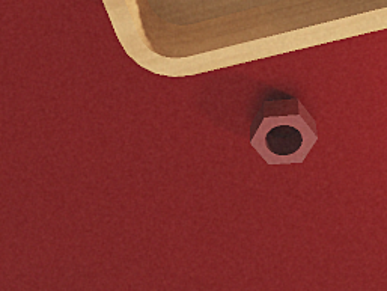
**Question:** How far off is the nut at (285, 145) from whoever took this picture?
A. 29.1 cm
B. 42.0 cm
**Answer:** A.

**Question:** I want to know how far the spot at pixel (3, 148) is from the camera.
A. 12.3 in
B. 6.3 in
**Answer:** A.

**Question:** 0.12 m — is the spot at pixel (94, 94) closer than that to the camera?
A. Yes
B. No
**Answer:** B.

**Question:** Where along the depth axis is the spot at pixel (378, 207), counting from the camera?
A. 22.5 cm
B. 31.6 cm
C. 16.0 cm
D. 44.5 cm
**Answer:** B.

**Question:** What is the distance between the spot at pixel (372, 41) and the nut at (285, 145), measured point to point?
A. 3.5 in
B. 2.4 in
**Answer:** B.

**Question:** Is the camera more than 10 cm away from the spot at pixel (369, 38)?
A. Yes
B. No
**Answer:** A.

